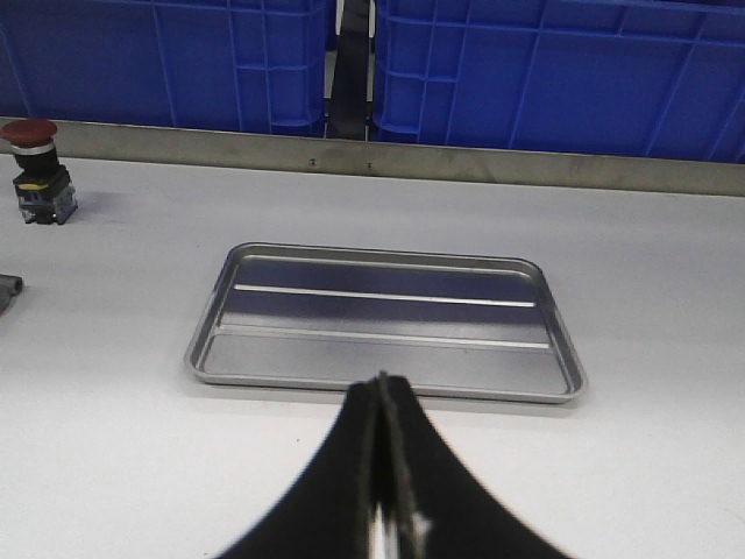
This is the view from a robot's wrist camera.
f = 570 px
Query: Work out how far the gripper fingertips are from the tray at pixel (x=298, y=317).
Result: Estimated at 0.273 m.
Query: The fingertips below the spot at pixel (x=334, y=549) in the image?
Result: No.
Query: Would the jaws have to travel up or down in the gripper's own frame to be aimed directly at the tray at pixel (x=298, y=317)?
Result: The gripper should go down.
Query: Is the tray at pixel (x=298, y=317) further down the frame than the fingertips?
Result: No.
